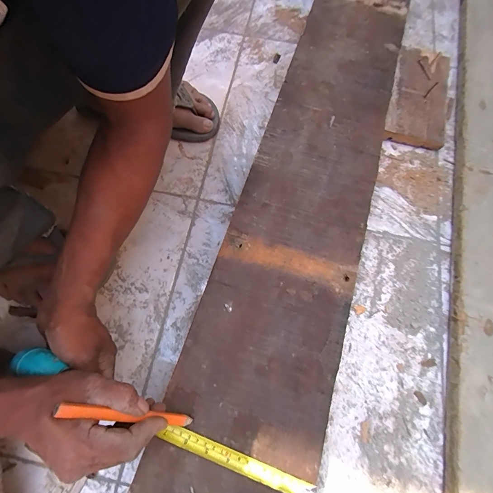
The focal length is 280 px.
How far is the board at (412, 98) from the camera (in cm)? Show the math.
Opposite edges: (430, 51), (411, 146)
Actual span across the view: about 18.4 cm
Span in pixels = sqrt((430 - 411)^2 + (146 - 51)^2) = 97 px
Depth = focal length * actual span / span in pixels = 280 * 18.4 / 97 = 53.1 cm
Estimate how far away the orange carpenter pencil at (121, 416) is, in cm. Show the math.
Opposite edges: (55, 410), (192, 419)
Actual span across the view: about 13.4 cm
Span in pixels = sqrt((192 - 55)^2 + (419 - 410)^2) = 137 px
Depth = focal length * actual span / span in pixels = 280 * 13.4 / 137 = 27.4 cm
